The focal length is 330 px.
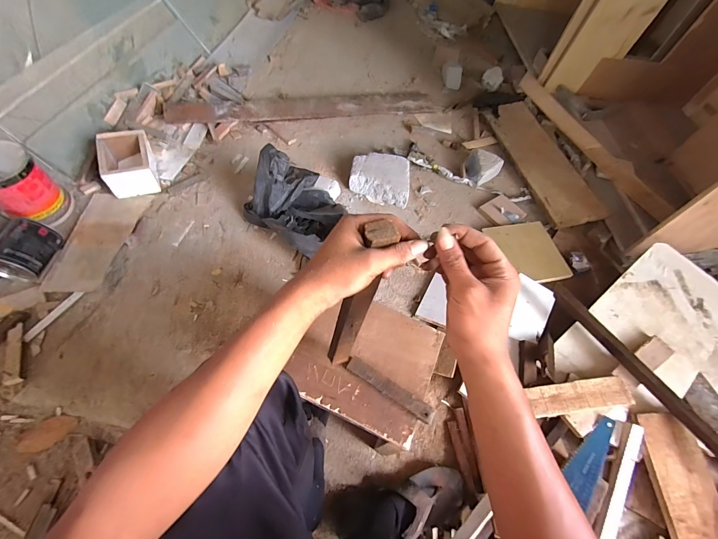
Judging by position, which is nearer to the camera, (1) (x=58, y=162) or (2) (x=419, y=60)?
(1) (x=58, y=162)

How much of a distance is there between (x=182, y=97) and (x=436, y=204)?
40.96 inches

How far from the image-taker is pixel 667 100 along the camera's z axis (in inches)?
58.23

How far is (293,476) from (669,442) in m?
0.827

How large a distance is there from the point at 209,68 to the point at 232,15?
469 millimetres

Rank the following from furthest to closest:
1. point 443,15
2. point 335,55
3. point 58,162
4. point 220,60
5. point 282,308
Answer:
point 443,15, point 335,55, point 220,60, point 58,162, point 282,308

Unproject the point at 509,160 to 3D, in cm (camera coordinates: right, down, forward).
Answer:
(58.4, -42.2, 127.3)

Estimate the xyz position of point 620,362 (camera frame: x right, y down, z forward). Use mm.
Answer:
(637, 225, 796)

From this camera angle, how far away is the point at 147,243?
0.927 meters

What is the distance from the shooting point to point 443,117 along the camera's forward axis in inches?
54.62

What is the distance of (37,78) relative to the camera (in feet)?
3.117

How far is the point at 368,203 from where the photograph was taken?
1.109 m

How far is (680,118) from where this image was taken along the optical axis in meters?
1.517

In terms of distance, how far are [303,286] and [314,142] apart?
42.19 inches

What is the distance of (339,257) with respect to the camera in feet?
1.001

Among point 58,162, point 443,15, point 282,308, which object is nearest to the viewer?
point 282,308

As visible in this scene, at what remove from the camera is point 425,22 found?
1854 mm

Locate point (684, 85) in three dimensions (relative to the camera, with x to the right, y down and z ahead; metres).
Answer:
(1.432, -0.808, 1.442)

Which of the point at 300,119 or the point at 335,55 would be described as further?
the point at 335,55

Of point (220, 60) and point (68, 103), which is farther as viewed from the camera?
point (220, 60)

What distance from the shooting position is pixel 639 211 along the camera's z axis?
1.116m

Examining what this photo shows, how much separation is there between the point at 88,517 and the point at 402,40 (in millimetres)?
2026

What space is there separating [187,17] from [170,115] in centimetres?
59.3
